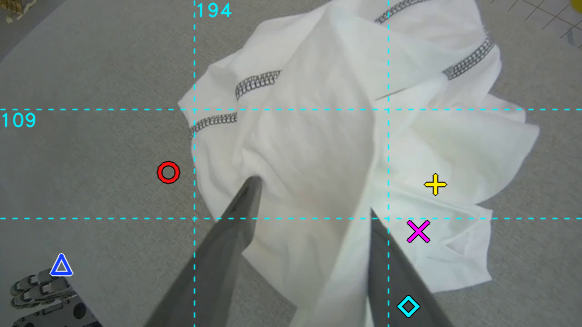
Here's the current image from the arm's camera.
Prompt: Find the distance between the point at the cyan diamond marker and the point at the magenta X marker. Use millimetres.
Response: 67 mm.

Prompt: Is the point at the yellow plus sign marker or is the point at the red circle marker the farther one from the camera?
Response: The point at the red circle marker.

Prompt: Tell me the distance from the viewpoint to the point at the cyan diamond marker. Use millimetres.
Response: 57 mm.

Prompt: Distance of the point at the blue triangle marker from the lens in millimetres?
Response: 162 mm.

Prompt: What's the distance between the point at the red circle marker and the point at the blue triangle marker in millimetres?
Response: 109 mm.

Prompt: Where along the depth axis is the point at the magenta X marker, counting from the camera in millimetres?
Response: 115 mm.

